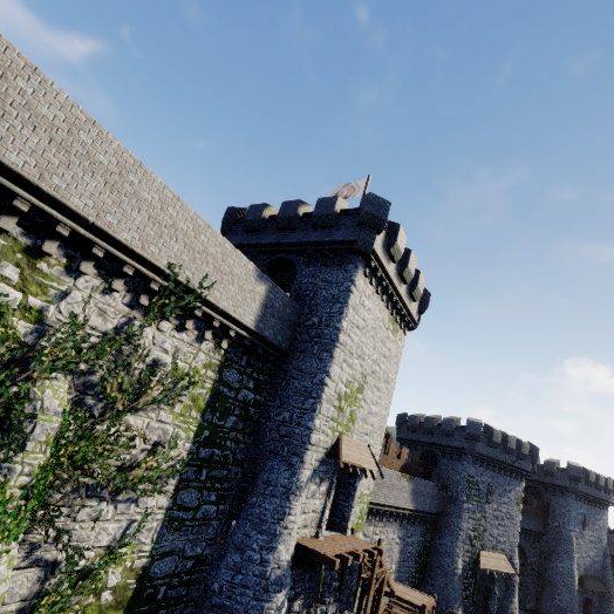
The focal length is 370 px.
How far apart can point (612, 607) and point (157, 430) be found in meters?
59.8

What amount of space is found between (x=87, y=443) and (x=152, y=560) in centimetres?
580

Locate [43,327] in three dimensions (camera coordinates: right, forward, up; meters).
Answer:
(-6.99, 10.58, -0.61)

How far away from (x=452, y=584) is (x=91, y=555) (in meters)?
31.4

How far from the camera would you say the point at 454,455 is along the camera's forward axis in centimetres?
3568

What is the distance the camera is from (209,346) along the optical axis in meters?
15.4

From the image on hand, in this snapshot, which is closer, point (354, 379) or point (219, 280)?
point (219, 280)

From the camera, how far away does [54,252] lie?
1060 cm

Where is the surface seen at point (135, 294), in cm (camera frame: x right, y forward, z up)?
(-553, 1271, 33)

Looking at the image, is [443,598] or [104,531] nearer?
[104,531]

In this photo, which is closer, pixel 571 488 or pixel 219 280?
pixel 219 280

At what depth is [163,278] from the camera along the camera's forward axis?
1305 centimetres

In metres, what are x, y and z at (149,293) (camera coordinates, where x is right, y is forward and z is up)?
(-5.18, 12.96, 0.38)

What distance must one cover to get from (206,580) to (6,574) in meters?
8.12

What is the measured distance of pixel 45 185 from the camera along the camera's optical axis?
10133 millimetres

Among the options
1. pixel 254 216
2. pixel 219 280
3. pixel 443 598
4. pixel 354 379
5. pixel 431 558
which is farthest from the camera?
pixel 431 558

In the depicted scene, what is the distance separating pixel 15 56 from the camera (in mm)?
9632

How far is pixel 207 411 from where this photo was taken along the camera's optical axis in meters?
15.4

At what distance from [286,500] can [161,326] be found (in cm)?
888

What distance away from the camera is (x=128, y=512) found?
12.7 meters

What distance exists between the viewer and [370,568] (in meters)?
21.0

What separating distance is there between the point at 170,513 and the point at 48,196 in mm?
11354

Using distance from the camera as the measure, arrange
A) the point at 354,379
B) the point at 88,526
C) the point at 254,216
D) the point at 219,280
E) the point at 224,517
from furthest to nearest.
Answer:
the point at 254,216, the point at 354,379, the point at 224,517, the point at 219,280, the point at 88,526
